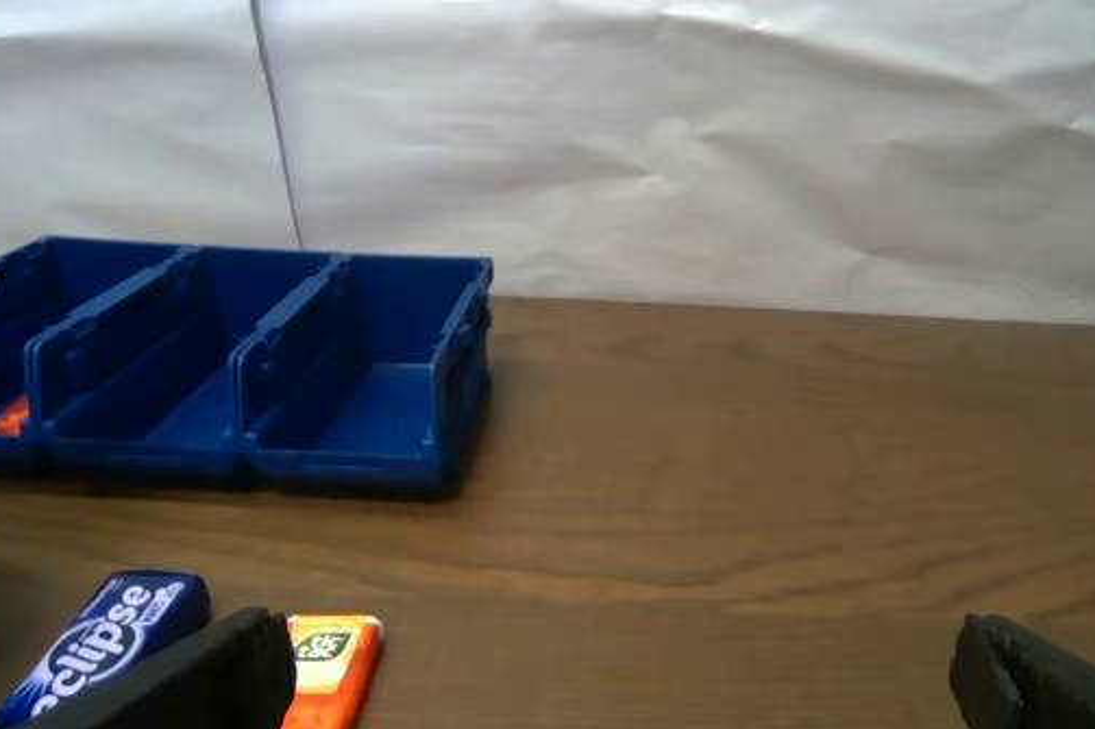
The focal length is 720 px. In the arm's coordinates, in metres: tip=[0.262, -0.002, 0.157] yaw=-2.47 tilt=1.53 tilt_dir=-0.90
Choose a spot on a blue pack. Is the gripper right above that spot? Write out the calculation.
Blue pack: at (146, 608)
Going straight down, the gripper lands: below the picture
Gap right in the picture: about -0.188 m
Gap up in the picture: about 0.122 m
Picture right, in the arm's axes = (cos(yaw), sin(yaw)) = (cos(-2.47), sin(-2.47)) = (-0.783, -0.622)
Picture up, in the arm's axes = (-sin(yaw), cos(yaw)) = (0.622, -0.783)
Move = gap right * picture right + gap up * picture up = -0.188 * (-0.783, -0.622) + 0.122 * (0.622, -0.783) = (0.223, 0.021) m
Target = tip + move = (0.262, -0.002) + (0.223, 0.021) = (0.485, 0.019) m
Length of the move = sqrt(0.223^2 + 0.021^2) = 0.224 m
Lined up (within 0.02 m)? 0.224 >= 0.02, so no
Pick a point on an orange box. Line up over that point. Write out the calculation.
Orange box: at (336, 640)
Going straight down, the gripper lands: below the picture
Gap right in the picture: about -0.113 m
Gap up in the picture: about 0.119 m
Picture right, in the arm's axes = (cos(yaw), sin(yaw)) = (cos(-2.47), sin(-2.47)) = (-0.783, -0.622)
Picture up, in the arm's axes = (-sin(yaw), cos(yaw)) = (0.622, -0.783)
Move = gap right * picture right + gap up * picture up = -0.113 * (-0.783, -0.622) + 0.119 * (0.622, -0.783) = (0.162, -0.023) m
Target = tip + move = (0.262, -0.002) + (0.162, -0.023) = (0.424, -0.025) m
Length of the move = sqrt(0.162^2 + (-0.023)^2) = 0.164 m
Lined up before the move (within 0.02 m)? 0.164 >= 0.02, so no
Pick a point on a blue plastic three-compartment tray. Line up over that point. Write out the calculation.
Blue plastic three-compartment tray: at (170, 318)
Going straight down, the gripper lands: below the picture
Gap right in the picture: about -0.287 m
Gap up in the picture: about 0.324 m
Picture right, in the arm's axes = (cos(yaw), sin(yaw)) = (cos(-2.47), sin(-2.47)) = (-0.783, -0.622)
Picture up, in the arm's axes = (-sin(yaw), cos(yaw)) = (0.622, -0.783)
Move = gap right * picture right + gap up * picture up = -0.287 * (-0.783, -0.622) + 0.324 * (0.622, -0.783) = (0.426, -0.075) m
Target = tip + move = (0.262, -0.002) + (0.426, -0.075) = (0.688, -0.077) m
Length of the move = sqrt(0.426^2 + (-0.075)^2) = 0.433 m
Lined up before the move (within 0.02 m)? 0.433 >= 0.02, so no
